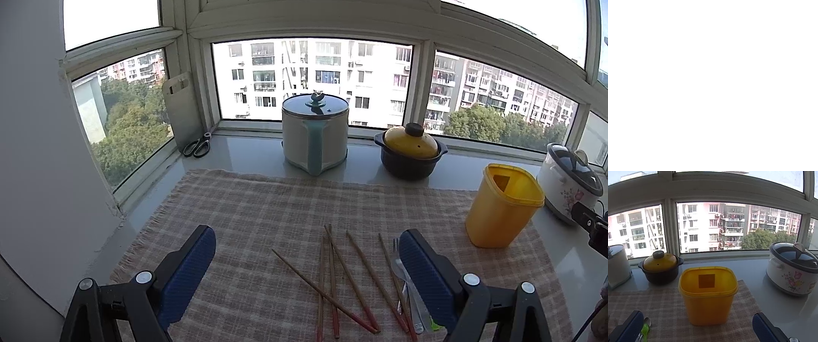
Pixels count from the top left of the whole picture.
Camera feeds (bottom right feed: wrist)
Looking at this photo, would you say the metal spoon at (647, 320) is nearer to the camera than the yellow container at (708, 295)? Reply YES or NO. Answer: NO
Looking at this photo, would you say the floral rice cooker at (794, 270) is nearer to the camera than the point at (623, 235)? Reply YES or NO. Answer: YES
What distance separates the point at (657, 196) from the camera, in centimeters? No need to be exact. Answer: Looks like 50 centimeters.
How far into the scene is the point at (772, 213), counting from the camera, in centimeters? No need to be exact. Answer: The camera is 73 centimeters from the point at (772, 213).
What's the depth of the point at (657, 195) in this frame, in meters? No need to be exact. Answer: Close to 0.50 meters.
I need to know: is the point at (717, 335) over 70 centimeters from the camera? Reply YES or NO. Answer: NO
